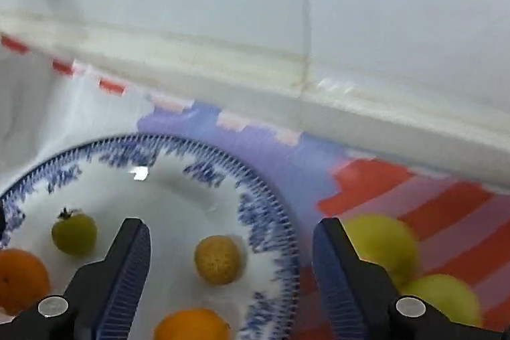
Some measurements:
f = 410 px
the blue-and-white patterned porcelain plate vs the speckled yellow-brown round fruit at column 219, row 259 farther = The blue-and-white patterned porcelain plate
